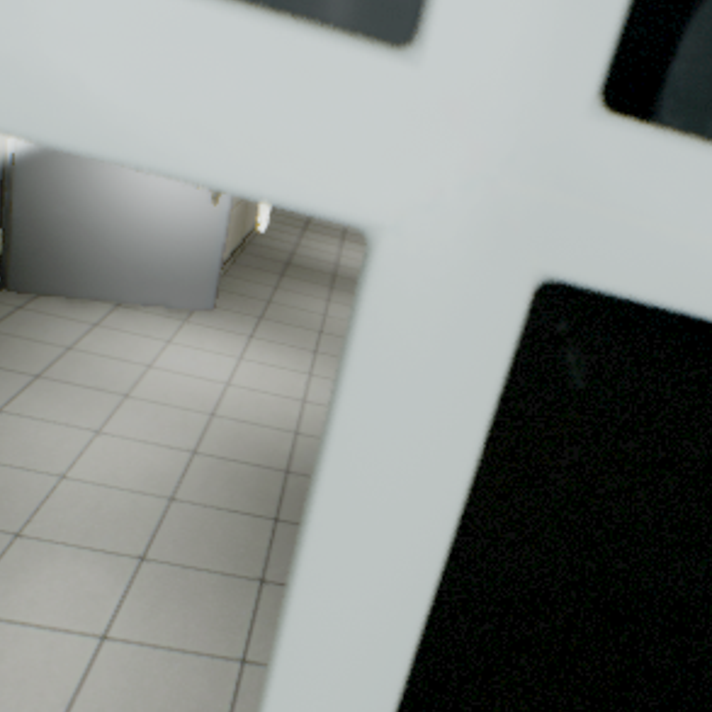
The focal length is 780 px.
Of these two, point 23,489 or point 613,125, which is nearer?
point 613,125

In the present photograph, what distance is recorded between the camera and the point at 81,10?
12.2 inches

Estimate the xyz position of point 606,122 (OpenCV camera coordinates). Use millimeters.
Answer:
(102, -92, 315)

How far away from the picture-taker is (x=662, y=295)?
1.10 feet

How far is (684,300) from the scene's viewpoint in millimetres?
336

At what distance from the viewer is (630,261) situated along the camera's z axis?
1.09 ft

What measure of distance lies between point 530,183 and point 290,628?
251 mm

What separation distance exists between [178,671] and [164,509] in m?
1.05

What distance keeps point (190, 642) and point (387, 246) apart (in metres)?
2.82

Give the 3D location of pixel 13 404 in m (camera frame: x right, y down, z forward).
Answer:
(-1.78, 0.28, 4.27)

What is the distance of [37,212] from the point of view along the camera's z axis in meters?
5.59

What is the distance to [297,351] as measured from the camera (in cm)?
604

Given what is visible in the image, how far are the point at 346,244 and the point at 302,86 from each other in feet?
32.5

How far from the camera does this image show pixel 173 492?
3.80 metres

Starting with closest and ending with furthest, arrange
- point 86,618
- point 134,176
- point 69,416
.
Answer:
point 86,618 → point 69,416 → point 134,176

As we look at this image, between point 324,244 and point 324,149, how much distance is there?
957 cm

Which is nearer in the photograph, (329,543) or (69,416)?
(329,543)

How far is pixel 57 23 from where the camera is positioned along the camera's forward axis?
313mm

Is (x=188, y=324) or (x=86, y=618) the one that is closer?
(x=86, y=618)

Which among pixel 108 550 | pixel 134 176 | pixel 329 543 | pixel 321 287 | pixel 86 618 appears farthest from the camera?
pixel 321 287

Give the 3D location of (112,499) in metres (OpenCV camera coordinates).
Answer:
(-1.10, 0.68, 3.63)

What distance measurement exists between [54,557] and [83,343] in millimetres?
2317

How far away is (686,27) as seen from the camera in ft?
1.08
